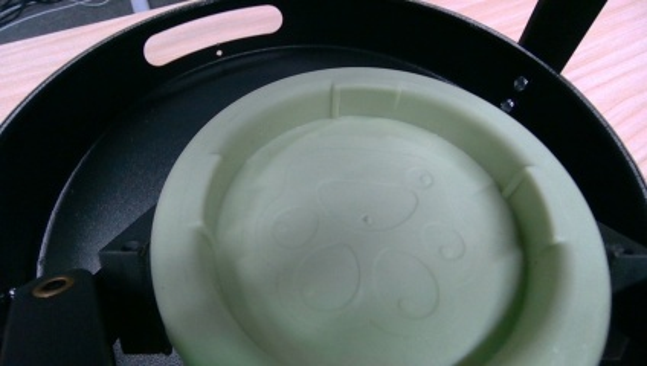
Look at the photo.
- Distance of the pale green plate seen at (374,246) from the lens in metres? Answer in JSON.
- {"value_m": 0.073}
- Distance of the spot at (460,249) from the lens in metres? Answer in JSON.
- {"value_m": 0.073}
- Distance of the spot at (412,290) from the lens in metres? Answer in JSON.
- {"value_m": 0.068}
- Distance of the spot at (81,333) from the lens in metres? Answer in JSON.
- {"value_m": 0.047}
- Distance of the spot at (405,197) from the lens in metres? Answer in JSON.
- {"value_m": 0.080}
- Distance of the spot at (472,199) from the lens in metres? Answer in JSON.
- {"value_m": 0.081}
